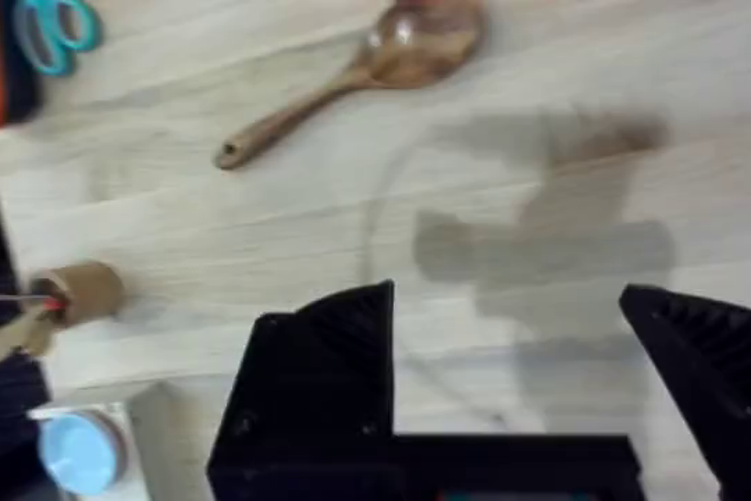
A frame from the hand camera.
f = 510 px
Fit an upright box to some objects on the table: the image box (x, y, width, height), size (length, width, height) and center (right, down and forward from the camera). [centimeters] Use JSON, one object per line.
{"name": "brown cardboard cup", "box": [29, 262, 95, 66], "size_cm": [5.7, 4.3, 5.5], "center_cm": [-27.8, 3.9, 49.7]}

